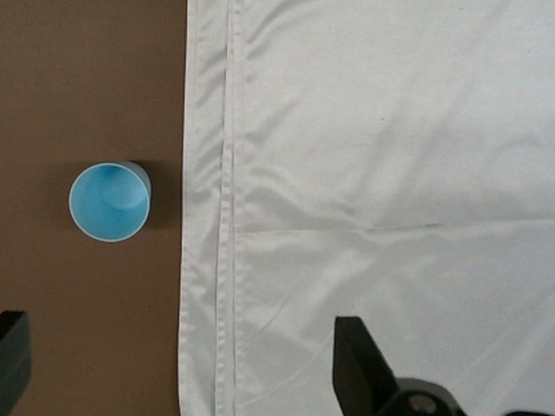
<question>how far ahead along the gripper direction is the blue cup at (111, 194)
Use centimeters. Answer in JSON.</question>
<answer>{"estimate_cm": 40.8}</answer>
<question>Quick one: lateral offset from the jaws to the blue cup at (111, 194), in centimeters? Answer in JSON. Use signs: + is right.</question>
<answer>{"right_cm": -10.5}</answer>
